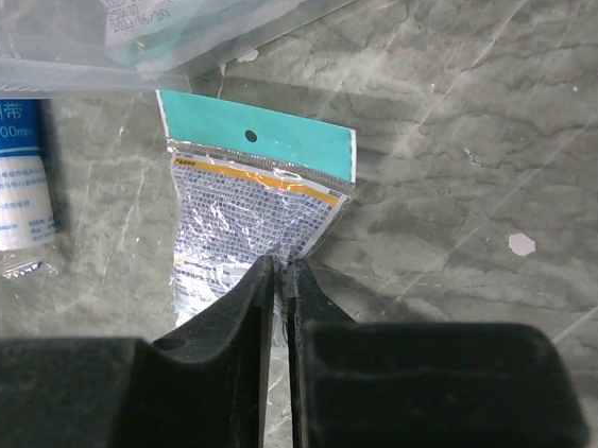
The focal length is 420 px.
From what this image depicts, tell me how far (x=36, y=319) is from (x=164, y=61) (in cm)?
19.7

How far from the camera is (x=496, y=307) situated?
0.435 feet

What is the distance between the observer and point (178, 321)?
19.5 centimetres

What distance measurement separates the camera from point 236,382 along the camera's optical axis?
0.208 feet

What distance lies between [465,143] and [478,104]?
1.2cm

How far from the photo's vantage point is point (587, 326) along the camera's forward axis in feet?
0.402

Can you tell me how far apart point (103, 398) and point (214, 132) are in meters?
0.130

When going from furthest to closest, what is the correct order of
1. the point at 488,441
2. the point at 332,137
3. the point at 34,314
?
1. the point at 34,314
2. the point at 332,137
3. the point at 488,441

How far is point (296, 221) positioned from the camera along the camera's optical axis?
0.148 meters

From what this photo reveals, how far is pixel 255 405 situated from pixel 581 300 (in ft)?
0.324

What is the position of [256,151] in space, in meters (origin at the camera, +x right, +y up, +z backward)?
(-0.015, 0.026, -0.148)

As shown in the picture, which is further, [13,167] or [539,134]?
[13,167]

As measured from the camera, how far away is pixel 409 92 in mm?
129

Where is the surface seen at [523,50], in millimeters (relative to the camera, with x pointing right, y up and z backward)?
(62, 48, -113)

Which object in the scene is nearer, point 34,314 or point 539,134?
point 539,134

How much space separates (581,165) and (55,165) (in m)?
0.225

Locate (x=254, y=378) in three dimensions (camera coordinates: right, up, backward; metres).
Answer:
(-0.009, -0.032, -0.088)

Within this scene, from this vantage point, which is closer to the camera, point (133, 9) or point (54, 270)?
point (133, 9)

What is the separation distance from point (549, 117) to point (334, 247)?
0.079m

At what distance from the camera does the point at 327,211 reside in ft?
0.471

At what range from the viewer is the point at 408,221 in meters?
0.138

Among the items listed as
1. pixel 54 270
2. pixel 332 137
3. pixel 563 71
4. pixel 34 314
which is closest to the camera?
pixel 563 71

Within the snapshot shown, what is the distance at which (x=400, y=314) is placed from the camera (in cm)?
14.8
